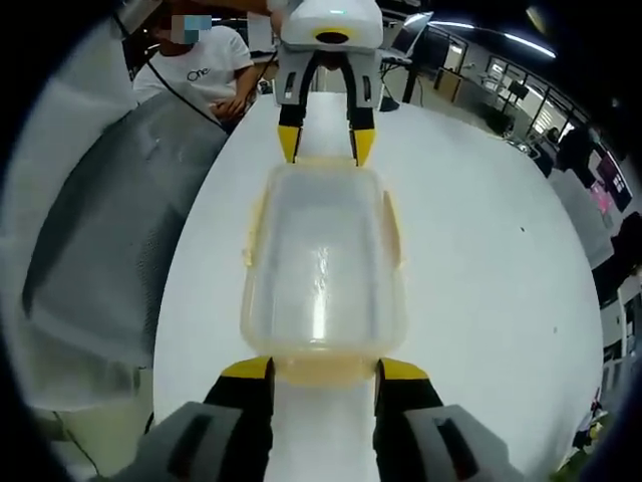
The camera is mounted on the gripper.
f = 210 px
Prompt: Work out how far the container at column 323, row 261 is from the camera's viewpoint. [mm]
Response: Roughly 213 millimeters.

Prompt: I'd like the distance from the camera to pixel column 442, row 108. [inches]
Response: Roughly 102.3 inches.

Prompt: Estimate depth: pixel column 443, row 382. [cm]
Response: Roughly 16.7 centimeters.

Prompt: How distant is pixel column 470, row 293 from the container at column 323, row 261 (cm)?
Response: Roughly 19.1 centimeters.

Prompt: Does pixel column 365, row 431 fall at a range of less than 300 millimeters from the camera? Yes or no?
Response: Yes.

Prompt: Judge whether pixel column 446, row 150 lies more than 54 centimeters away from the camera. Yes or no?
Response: No.

